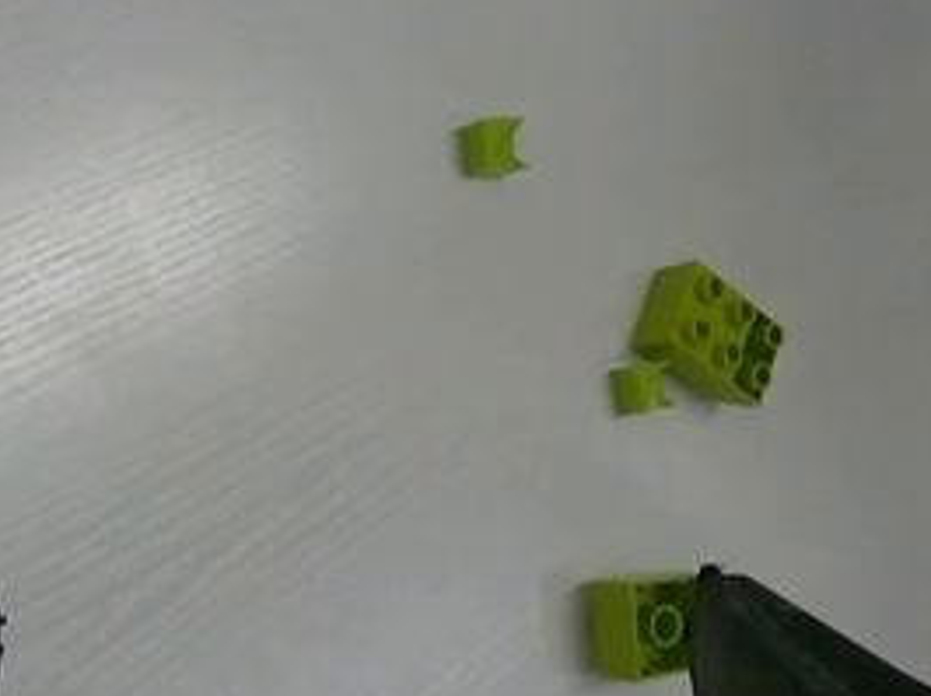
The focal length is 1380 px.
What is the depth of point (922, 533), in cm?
54.5
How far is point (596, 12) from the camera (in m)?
0.466
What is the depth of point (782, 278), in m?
0.510
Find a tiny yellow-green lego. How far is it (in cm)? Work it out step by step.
Location: (701, 327)
Edges: (647, 291), (771, 377)
Span in the image = √((771 - 647)² + (377 - 291)²) = 151 px
True span ≈ 5.2 cm
Distance = focal length · true span / span in the image = 1380 · 5.2 / 151 = 47.5 cm
